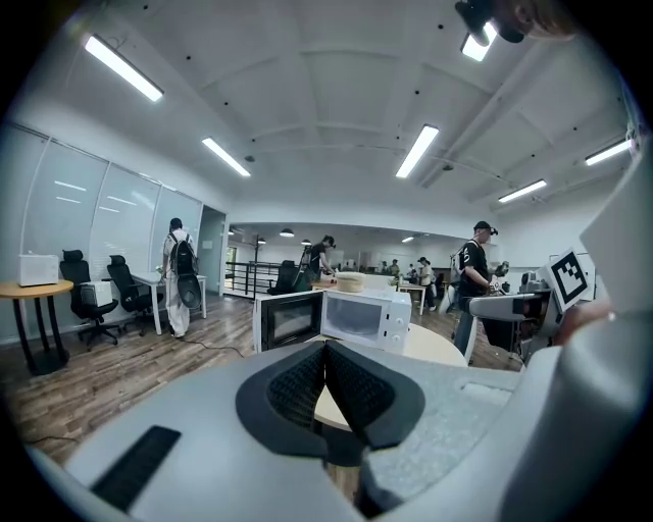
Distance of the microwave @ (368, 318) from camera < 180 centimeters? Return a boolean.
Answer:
True
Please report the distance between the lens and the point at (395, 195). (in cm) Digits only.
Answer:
355
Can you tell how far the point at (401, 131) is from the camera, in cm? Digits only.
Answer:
221
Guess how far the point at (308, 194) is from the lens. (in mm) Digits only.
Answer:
3790
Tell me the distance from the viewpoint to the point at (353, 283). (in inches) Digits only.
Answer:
30
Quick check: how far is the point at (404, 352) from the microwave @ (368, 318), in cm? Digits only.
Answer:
28
